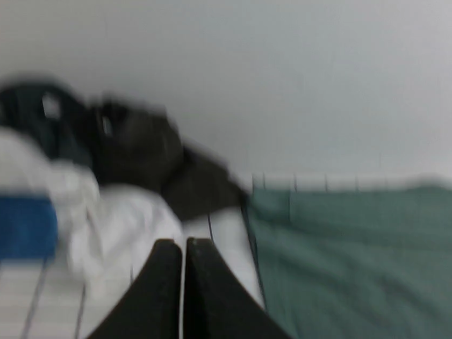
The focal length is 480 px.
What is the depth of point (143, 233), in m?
0.580
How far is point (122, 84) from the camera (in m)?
0.677
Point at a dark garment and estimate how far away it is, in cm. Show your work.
Position in the image: (128, 134)
Edge pixels: (75, 122), (242, 198)
Span in pixels = sqrt((242 - 75)**2 + (198 - 122)**2) = 183 px
Real span ~ 25.3 cm
Depth = focal length * real span / span in pixels = 480 * 25.3 / 183 = 66.4 cm
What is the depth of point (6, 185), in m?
0.567
